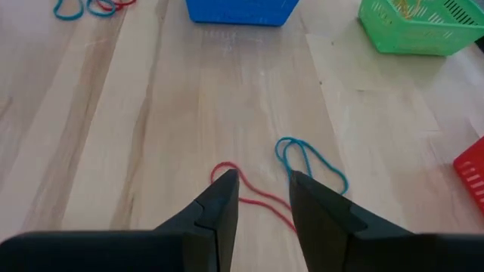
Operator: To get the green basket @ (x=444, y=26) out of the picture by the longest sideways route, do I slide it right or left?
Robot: left
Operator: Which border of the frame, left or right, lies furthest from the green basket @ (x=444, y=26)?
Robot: left
